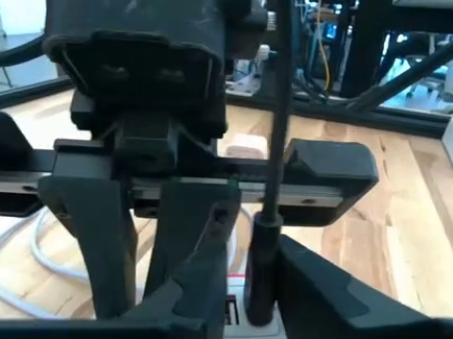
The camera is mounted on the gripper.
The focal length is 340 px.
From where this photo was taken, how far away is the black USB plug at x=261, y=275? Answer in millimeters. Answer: 98 mm
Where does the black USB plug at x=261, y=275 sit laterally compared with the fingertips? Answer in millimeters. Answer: 2 mm to the right
